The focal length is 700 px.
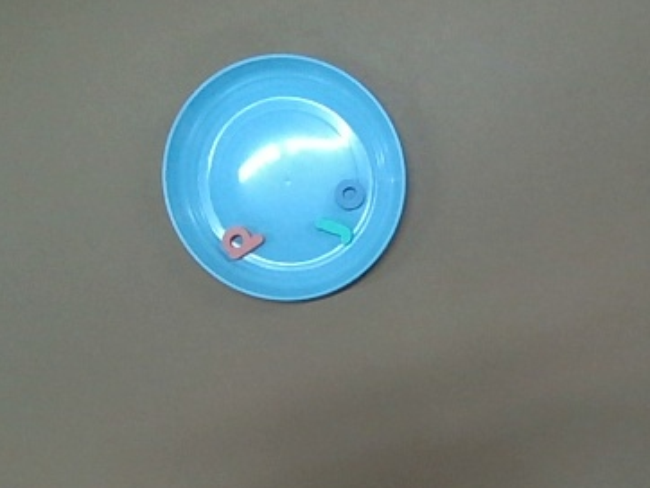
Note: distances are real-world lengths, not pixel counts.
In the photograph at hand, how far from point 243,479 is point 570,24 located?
0.483m

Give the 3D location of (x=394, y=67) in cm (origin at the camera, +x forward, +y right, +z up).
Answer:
(59.4, 5.9, 14.6)

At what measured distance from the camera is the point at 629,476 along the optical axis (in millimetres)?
586

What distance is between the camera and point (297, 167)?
598 millimetres

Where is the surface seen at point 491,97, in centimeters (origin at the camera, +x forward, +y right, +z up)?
(58.9, 14.1, 12.2)

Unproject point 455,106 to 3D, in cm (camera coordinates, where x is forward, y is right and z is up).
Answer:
(59.2, 11.0, 11.4)

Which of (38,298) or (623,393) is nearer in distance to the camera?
(623,393)

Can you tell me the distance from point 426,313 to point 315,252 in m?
0.109

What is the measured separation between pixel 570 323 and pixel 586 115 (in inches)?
7.02

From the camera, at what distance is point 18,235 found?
24.53 inches

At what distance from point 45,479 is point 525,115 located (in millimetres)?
527

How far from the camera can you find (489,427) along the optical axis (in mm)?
595

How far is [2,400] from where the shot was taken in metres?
0.629

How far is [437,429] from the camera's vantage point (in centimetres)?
59.8

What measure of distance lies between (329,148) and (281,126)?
44 millimetres

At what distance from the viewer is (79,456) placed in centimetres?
62.5

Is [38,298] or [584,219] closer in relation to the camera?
[584,219]

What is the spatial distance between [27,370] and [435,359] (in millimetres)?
356

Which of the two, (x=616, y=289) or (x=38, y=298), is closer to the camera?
(x=616, y=289)

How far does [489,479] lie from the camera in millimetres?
596

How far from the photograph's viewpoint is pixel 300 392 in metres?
0.607
